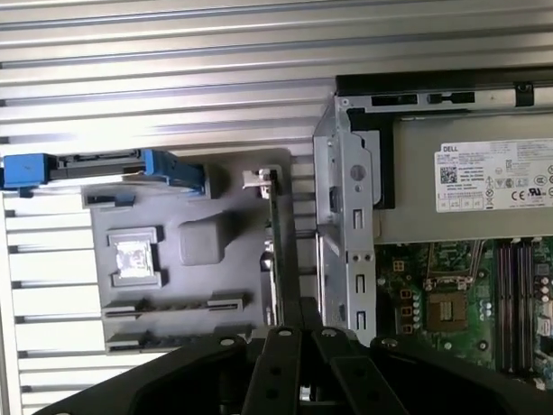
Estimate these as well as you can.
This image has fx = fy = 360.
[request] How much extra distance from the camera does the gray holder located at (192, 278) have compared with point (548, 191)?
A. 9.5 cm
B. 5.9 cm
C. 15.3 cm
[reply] C.
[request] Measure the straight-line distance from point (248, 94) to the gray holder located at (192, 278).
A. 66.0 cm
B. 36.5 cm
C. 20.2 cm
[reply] C.
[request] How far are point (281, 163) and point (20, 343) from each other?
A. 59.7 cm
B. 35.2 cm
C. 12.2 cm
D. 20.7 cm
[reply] B.
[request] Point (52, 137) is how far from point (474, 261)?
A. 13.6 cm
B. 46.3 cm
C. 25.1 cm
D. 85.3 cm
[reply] B.
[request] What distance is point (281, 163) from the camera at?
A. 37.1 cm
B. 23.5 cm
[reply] A.
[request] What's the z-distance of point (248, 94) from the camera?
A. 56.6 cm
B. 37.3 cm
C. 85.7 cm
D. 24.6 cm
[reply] B.
